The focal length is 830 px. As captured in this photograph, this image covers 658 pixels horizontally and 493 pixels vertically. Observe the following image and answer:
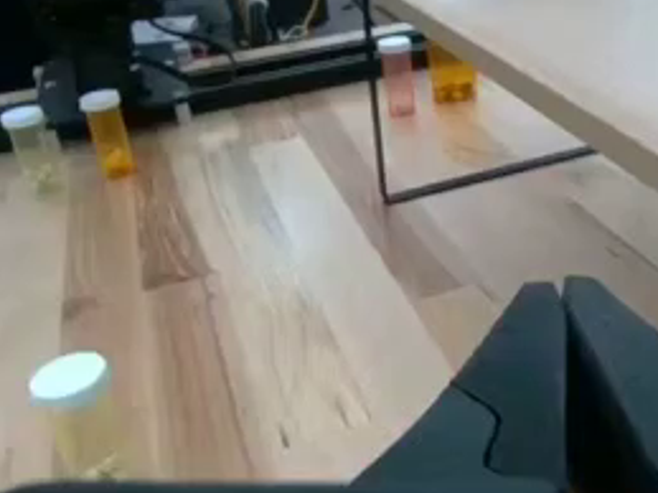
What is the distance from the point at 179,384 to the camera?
1.344 ft

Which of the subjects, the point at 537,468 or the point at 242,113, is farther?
the point at 242,113

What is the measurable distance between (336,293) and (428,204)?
0.353 ft

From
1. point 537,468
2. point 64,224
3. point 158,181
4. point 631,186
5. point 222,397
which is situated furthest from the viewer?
point 158,181

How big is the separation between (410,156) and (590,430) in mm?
533

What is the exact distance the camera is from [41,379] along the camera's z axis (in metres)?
0.32

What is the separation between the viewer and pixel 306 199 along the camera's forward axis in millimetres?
563

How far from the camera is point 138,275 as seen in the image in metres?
0.51

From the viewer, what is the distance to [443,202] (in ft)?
1.74

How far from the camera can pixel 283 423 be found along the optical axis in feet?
1.22

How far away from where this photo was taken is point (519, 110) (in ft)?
2.12

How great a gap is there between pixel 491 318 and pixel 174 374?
0.16 m

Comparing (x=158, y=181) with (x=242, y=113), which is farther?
(x=242, y=113)

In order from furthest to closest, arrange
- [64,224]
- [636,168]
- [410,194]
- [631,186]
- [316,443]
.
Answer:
[64,224] → [410,194] → [631,186] → [316,443] → [636,168]

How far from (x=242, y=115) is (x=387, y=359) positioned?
1.233ft

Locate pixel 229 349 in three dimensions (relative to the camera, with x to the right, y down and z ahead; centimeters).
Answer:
(-4.6, 5.0, 42.7)

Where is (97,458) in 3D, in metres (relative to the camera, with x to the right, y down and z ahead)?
(-0.085, 0.080, 0.339)

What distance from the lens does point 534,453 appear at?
6.2 centimetres

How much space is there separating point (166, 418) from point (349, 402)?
0.269ft

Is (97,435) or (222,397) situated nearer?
(97,435)

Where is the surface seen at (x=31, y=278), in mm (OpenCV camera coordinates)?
(-172, 17, 525)

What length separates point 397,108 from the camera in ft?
2.24

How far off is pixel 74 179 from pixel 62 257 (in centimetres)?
12.6
